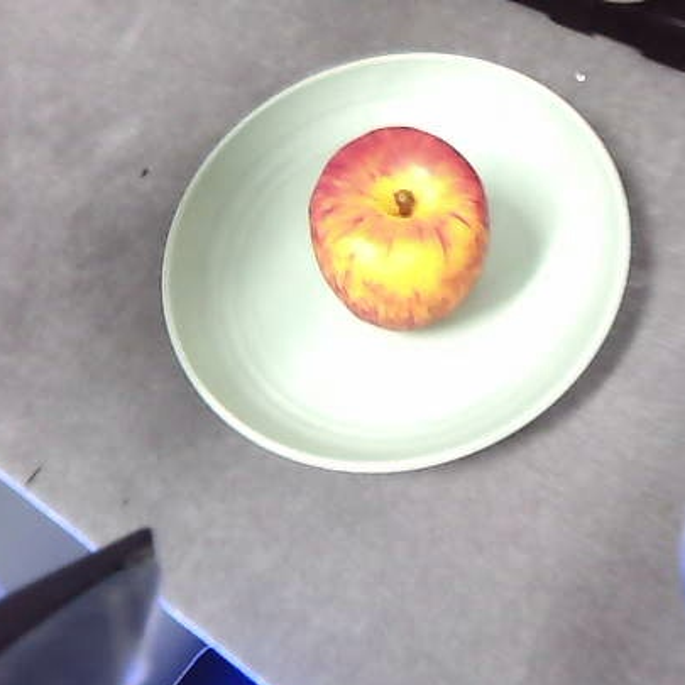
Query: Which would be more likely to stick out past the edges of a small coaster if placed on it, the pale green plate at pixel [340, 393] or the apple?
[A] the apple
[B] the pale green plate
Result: B
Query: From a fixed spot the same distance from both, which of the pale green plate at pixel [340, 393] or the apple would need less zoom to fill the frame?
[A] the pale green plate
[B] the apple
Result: A
